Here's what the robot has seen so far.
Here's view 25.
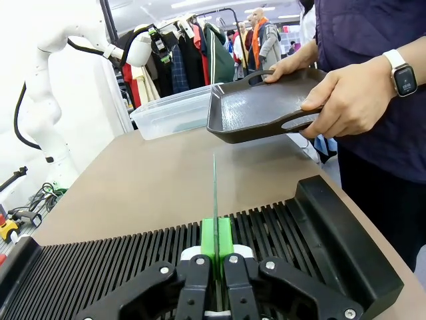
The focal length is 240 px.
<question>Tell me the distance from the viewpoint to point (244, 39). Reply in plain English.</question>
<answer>The estimated depth of point (244, 39) from the camera is 364 centimeters.</answer>
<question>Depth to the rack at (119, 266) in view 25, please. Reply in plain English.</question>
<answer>The rack at (119, 266) in view 25 sits 25 centimeters from the camera.</answer>
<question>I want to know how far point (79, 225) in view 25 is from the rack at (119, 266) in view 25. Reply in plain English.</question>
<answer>A straight line from point (79, 225) in view 25 to the rack at (119, 266) in view 25 would be 19 centimeters long.</answer>
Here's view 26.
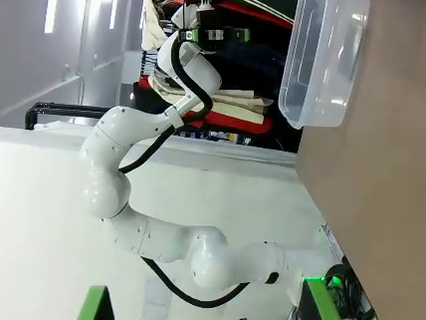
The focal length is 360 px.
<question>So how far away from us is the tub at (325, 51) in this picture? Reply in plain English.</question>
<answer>In camera coordinates, the tub at (325, 51) has a depth of 64 centimeters.</answer>
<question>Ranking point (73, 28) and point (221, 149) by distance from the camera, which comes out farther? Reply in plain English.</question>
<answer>Measured from the camera, the farther of point (73, 28) and point (221, 149) is point (73, 28).</answer>
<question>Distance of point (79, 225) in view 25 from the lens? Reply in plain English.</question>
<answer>As far as I can tell, point (79, 225) in view 25 is 38 centimeters from the camera.</answer>
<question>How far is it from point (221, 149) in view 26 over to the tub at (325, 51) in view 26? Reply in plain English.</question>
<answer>The actual distance between point (221, 149) in view 26 and the tub at (325, 51) in view 26 is close to 161 centimeters.</answer>
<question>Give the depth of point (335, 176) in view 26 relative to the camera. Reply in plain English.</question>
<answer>Looking through the camera, point (335, 176) in view 26 is about 73 centimeters away.</answer>
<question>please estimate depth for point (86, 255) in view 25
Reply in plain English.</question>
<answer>The camera's distance to point (86, 255) in view 25 comes out to 28 centimeters.</answer>
